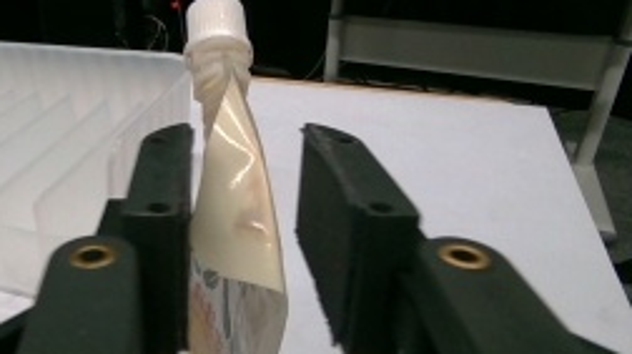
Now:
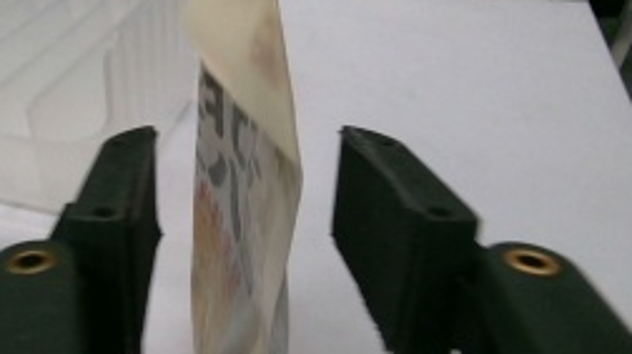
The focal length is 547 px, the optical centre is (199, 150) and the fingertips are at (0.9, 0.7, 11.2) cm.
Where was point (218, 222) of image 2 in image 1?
[210, 319]
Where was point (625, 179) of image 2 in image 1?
[583, 278]
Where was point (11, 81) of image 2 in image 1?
[19, 177]
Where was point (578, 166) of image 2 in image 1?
[540, 265]
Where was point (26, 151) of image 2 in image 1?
[30, 244]
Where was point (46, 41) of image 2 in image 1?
[51, 138]
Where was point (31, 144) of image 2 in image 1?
[35, 237]
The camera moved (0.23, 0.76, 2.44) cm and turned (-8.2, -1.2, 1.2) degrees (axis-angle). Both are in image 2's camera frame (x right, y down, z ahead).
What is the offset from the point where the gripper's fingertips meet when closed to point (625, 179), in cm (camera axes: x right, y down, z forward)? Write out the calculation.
In image 1: (583, 278)
Lens distortion: small
Corrected for the turn = (583, 278) rotated by (8.2, 1.2, -1.2) degrees = (593, 191)
Shift in x = 593 - 625 = -32 px
Pixels from centre = 593 - 199 = 394 px
Depth = (focal length × move right - pixels from centre × move ahead) / shift = (547 × 0.23 - 394 × 2.44) / (-32) = (125.81 - 961.36) / (-32) = -835.55 / (-32) = 26.1 cm
Right of the camera ≈ 20.6 cm
Down from the camera ≈ 1.4 cm
Offset = (right, down, depth) - fingertips = (20.6, 1.4, 26.1) - (0.9, 0.7, 11.2) = (19.7, 0.7, 14.9) cm
Is that point where the fingertips would close? no
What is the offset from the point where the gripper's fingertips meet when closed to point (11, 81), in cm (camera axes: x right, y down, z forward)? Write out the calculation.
In image 1: (19, 177)
Lens distortion: small
Corrected for the turn = (19, 177) rotated by (8.2, 1.2, -1.2) degrees = (31, 102)
Shift in y = 102 - 81 = 21 px
Pixels from centre = 102 - 150 = -48 px
Depth = (focal length × move down - pixels from centre × move ahead) / shift = (547 × 0.76 - (-48) × 2.44) / 21 = (415.72 - (-117.12)) / 21 = 532.84 / 21 = 25.4 cm
Right of the camera = (x - centre x) × depth / focal length = (11 - 199) × 25.4 / 547 = -8.7 cm
Down from the camera = (y - centre y) × depth / focal length = (81 - 150) × 25.4 / 547 = -3.2 cm
Offset = (right, down, depth) - fingertips = (-8.7, -3.2, 25.4) - (0.9, 0.7, 11.2) = (-9.6, -3.9, 14.2) cm
Is that point where the fingertips would close? no
